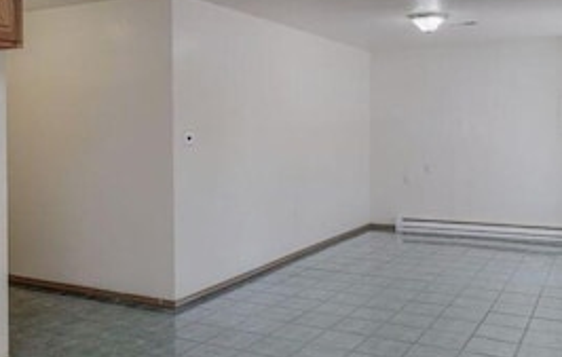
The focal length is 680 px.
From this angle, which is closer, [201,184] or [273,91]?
[201,184]

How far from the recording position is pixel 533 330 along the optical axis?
4.91 meters

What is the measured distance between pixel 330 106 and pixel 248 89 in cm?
211

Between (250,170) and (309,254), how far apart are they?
61.6 inches

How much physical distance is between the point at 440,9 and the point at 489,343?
2943 millimetres

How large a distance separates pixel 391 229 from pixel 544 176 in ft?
6.21

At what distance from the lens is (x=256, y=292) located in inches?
225

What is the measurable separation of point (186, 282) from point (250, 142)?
156cm

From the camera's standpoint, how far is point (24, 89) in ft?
18.2

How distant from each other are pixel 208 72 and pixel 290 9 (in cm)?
102

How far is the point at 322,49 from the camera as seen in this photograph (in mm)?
7806

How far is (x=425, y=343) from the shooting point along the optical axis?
178 inches

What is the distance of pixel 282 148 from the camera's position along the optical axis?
269 inches

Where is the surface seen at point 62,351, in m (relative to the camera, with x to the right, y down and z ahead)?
(-1.36, 1.08, 4.06)

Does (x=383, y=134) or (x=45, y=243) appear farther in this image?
(x=383, y=134)

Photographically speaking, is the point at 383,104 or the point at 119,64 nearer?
the point at 119,64

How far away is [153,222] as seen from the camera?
510 centimetres

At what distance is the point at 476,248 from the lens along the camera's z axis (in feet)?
26.3

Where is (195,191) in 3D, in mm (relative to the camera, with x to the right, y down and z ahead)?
(-692, 98, 5308)

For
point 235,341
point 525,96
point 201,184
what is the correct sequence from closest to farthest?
1. point 235,341
2. point 201,184
3. point 525,96

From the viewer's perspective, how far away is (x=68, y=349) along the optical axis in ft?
13.4

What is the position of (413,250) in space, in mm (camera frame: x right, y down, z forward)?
(1402, 786, 7847)

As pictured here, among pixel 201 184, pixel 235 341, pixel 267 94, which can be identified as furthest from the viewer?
pixel 267 94
